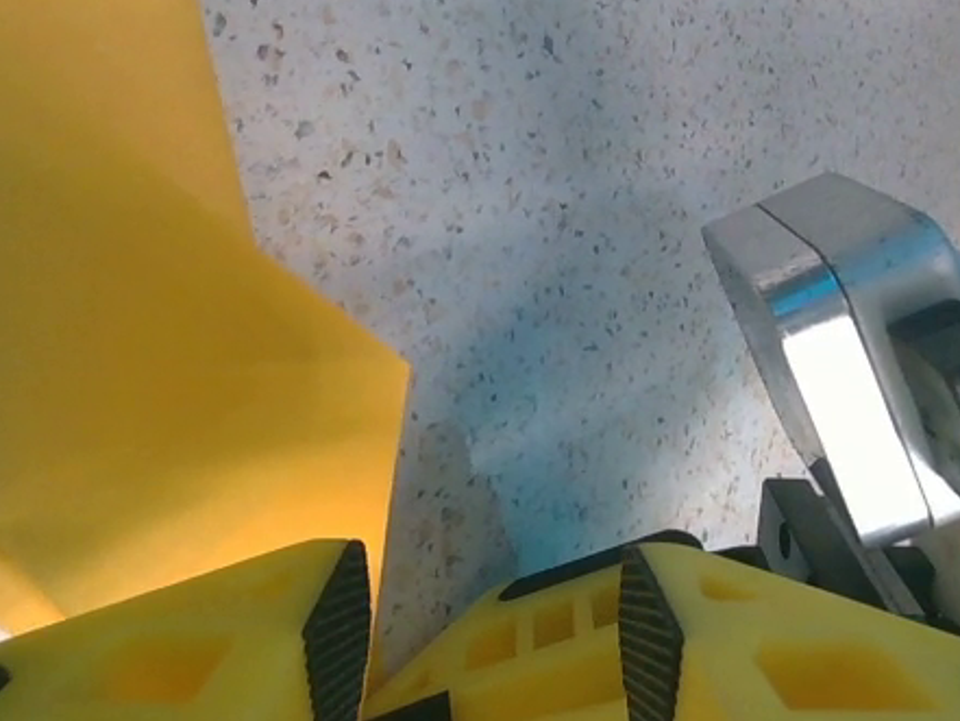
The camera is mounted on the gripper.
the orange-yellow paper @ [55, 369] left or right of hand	Left.
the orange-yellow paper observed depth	10.8 cm.
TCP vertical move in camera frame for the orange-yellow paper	Up.
